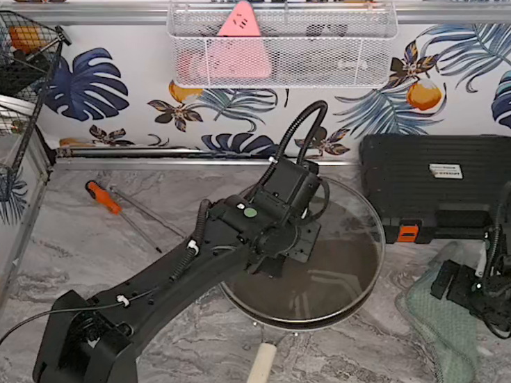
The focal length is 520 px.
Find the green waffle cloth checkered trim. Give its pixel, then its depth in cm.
(449, 331), 94.4 cm
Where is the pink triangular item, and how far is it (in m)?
(238, 51), 0.934 m
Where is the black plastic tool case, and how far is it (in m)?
(430, 186), 1.113 m
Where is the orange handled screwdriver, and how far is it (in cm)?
(93, 188), 116.1 cm
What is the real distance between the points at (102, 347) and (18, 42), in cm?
76.4
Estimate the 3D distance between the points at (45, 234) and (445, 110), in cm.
91.9
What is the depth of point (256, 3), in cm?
94.3
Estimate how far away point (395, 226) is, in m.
1.050
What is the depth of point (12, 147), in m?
0.823
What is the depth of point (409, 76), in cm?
108.8
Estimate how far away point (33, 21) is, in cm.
94.7
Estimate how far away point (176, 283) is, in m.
0.532
